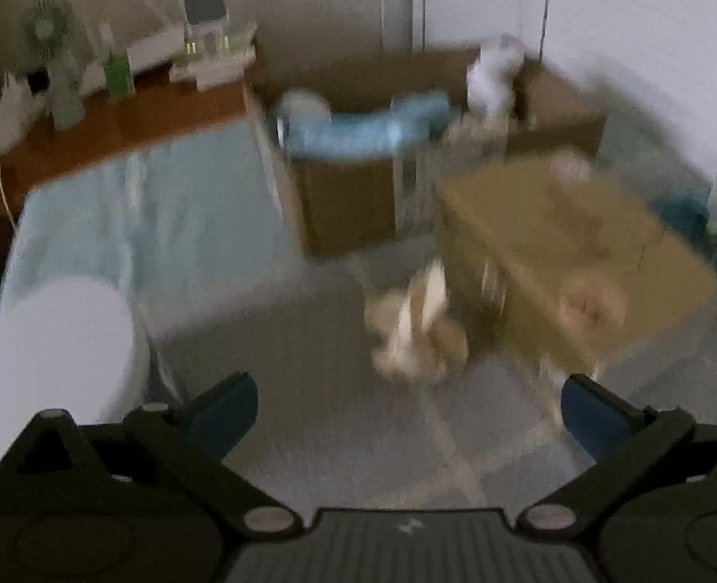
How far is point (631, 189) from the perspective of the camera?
1.026ft

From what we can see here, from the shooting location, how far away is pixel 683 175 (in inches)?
12.67

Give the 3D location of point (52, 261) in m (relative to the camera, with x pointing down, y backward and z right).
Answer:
(-0.019, -0.313, -0.237)

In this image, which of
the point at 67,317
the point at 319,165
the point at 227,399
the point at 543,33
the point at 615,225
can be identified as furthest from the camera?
the point at 543,33

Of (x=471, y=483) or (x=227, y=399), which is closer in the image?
(x=227, y=399)

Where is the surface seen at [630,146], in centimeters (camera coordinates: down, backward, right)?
(-12.4, -35.2, 23.3)

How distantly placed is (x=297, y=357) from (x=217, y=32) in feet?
2.10

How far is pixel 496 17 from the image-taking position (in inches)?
24.21

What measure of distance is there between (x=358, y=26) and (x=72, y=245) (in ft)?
2.64

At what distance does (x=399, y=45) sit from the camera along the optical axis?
3.078ft

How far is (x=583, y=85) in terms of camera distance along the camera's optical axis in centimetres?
45.8

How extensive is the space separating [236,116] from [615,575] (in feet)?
2.00

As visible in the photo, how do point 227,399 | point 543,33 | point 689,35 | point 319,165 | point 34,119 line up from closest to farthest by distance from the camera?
1. point 227,399
2. point 319,165
3. point 689,35
4. point 543,33
5. point 34,119

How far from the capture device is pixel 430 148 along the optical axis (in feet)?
0.83

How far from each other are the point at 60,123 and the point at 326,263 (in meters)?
0.59

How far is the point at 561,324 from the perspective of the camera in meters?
0.17

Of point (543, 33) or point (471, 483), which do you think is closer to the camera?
point (471, 483)

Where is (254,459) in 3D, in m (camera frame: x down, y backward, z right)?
(0.078, -0.209, -0.049)

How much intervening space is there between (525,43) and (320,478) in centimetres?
55.5

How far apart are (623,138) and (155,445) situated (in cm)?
42.5

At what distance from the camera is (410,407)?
22.1cm

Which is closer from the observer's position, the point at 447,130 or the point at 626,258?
the point at 626,258

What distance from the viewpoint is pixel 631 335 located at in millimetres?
165
